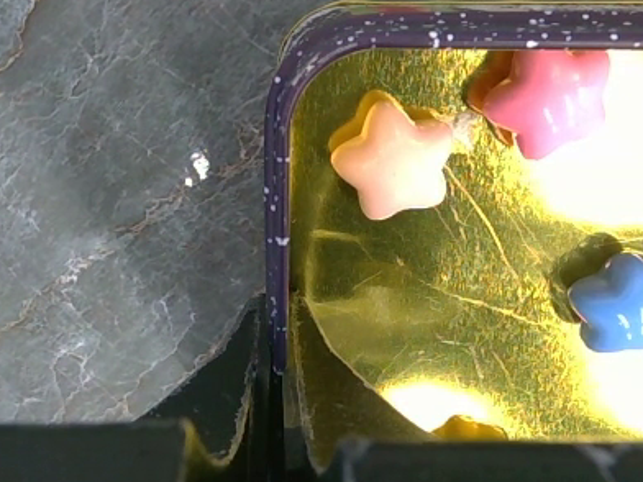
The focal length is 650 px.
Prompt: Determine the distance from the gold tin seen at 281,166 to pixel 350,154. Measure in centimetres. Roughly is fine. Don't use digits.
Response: Three centimetres

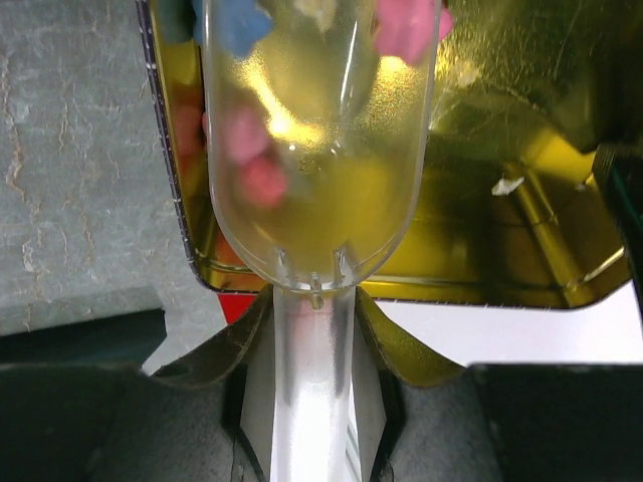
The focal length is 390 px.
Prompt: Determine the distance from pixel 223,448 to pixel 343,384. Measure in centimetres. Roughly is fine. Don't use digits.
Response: Seven centimetres

